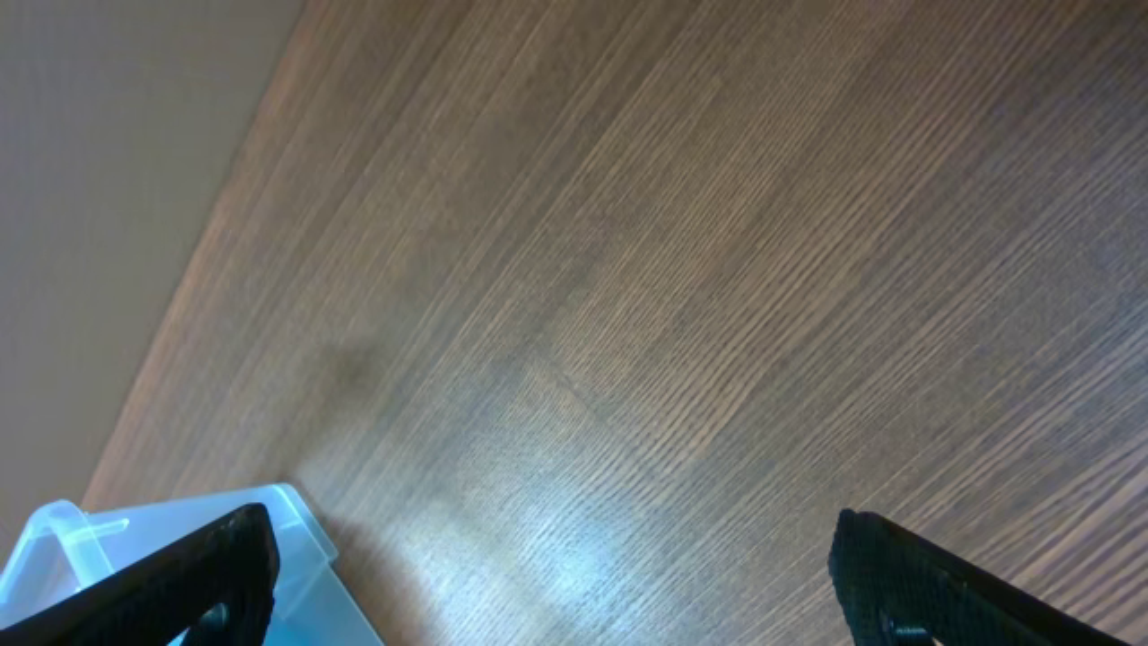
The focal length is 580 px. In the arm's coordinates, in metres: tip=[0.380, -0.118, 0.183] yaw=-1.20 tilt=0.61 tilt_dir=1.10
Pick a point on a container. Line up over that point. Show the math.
Container: at (78, 546)
Where the gripper would land: (745, 400)
Error right in the image ≈ -0.298 m
Error up in the image ≈ -0.075 m
Image right, in the arm's axes = (cos(yaw), sin(yaw)) = (cos(-1.20), sin(-1.20)) = (0.362, -0.932)
Image up, in the arm's axes = (-sin(yaw), cos(yaw)) = (0.932, 0.362)
Move = error right * image right + error up * image up = -0.298 * (0.362, -0.932) + (-0.075) * (0.932, 0.362) = (-0.178, 0.251) m
Target = tip + move = (0.380, -0.118) + (-0.178, 0.251) = (0.202, 0.133) m
Length of the move = sqrt((-0.178)^2 + 0.251^2) = 0.308 m
Lined up to begin with (within 0.02 m)? 0.308 >= 0.02, so no
